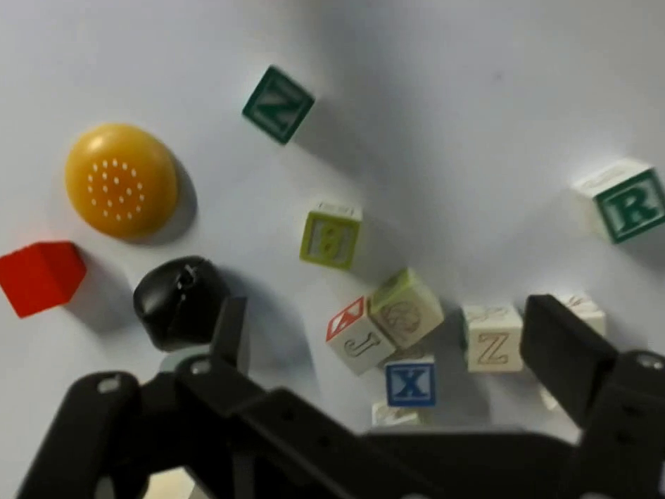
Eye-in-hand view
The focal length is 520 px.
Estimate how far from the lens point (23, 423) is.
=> 0.397 m.
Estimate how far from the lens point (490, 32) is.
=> 0.277 m.
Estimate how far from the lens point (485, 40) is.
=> 0.279 m.
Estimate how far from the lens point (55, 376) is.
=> 0.378 m.
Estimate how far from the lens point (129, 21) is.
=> 0.287 m.
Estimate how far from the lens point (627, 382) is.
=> 0.111 m.
